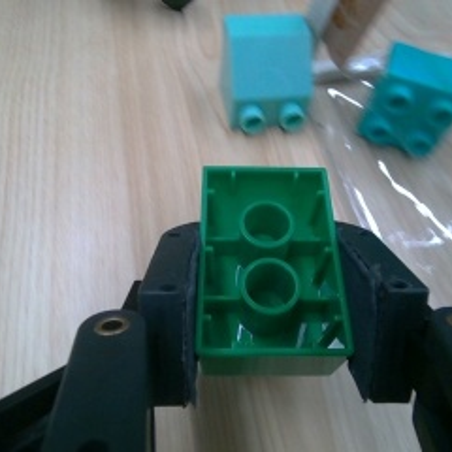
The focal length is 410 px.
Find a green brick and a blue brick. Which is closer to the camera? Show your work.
Green brick: at (274, 324), depth ≈ 8.5 cm
Blue brick: at (424, 95), depth ≈ 14.1 cm
Compare the depths: 8.5 < 14.1
Answer: green brick
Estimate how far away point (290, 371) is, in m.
0.085
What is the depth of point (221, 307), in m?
0.086
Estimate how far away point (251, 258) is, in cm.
9.1
